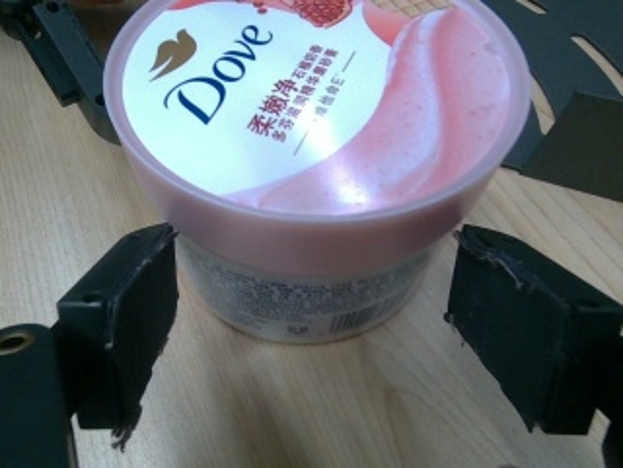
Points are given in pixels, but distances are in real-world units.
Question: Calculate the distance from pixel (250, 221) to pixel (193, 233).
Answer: approx 0.5 inches

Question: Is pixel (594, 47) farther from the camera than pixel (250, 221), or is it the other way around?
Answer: Pixel (594, 47), by depth.

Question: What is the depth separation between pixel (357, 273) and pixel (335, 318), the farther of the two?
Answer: 0.8 inches, approximately.

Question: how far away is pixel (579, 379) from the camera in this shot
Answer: Its depth is about 2.8 inches.

